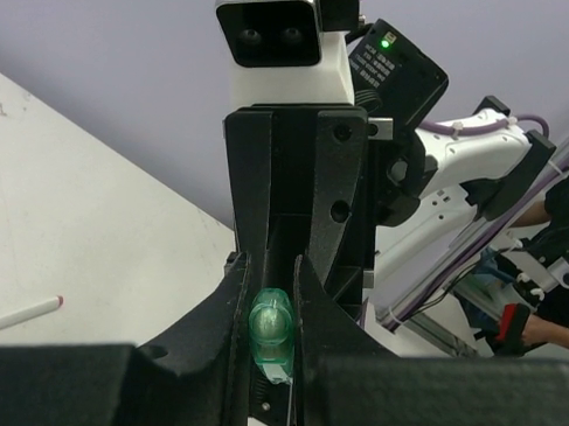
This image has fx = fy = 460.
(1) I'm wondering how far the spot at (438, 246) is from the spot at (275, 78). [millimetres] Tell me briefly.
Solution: About 699 mm.
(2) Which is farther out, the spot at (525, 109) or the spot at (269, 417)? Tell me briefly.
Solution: The spot at (525, 109) is deeper.
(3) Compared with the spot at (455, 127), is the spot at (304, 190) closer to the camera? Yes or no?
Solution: yes
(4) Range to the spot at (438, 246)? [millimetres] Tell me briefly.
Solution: About 835 mm from the camera.
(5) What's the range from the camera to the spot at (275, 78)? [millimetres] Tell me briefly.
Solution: That's 210 mm.
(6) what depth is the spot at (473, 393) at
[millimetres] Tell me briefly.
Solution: 34 mm.
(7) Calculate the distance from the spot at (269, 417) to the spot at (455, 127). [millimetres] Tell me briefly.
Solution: Straight line: 374 mm.
